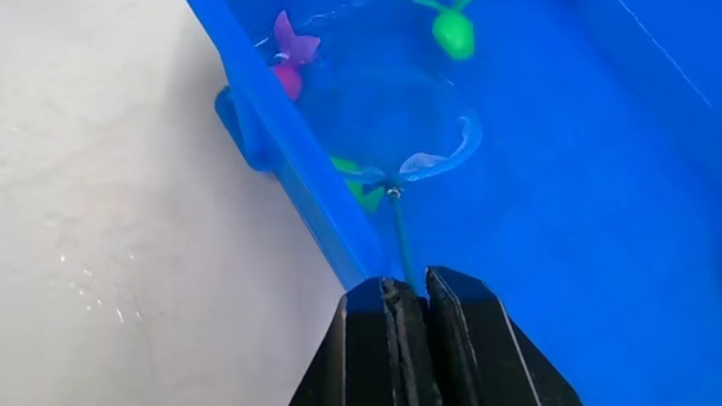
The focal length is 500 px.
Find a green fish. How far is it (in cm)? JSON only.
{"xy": [452, 28], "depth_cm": 21.2}
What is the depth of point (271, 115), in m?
0.130
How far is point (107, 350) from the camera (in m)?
0.179
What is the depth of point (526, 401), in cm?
6.1
